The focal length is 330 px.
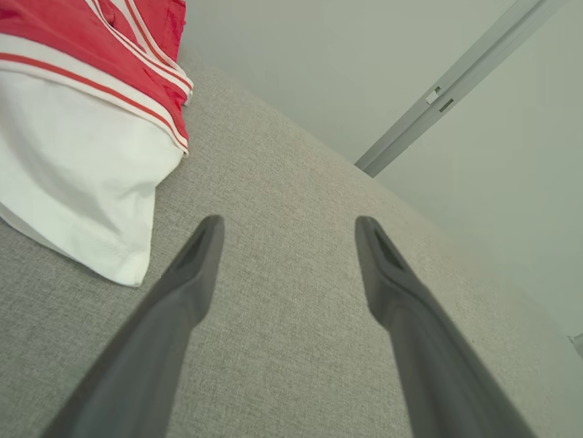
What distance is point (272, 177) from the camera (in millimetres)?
306

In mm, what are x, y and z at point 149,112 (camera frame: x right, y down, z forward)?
(-88, -66, 197)

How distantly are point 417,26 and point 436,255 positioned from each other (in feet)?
1.295

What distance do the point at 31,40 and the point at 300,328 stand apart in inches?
8.65

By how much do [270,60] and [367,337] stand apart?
53.5 centimetres

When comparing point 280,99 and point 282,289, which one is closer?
point 282,289

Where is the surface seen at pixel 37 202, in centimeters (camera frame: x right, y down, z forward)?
(-12.2, -0.8, 15.1)

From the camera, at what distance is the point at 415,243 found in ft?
1.322

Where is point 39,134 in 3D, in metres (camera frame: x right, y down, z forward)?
(-0.119, -0.040, 0.146)

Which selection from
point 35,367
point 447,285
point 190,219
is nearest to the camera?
point 35,367

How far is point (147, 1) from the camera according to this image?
30.8cm

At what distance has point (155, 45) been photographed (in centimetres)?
28.6

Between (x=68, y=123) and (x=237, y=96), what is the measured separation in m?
0.237

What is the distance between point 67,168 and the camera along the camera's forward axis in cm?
15.1

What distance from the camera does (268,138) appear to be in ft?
1.143

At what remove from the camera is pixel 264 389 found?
185 millimetres

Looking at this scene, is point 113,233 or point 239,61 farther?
point 239,61

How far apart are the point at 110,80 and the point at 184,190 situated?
8.3cm

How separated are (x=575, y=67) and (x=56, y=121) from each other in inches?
29.86

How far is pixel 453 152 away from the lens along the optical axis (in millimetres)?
668

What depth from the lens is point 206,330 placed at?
0.602ft

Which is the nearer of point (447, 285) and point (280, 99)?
point (447, 285)

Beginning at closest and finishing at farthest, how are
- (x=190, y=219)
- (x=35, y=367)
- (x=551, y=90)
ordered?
1. (x=35, y=367)
2. (x=190, y=219)
3. (x=551, y=90)
